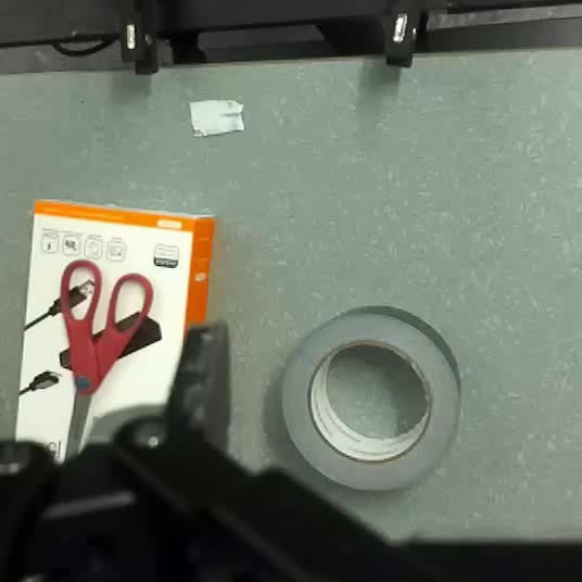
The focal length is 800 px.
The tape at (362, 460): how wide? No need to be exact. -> Maybe 12 cm.
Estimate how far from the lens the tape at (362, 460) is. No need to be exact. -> I'd say 55 cm.
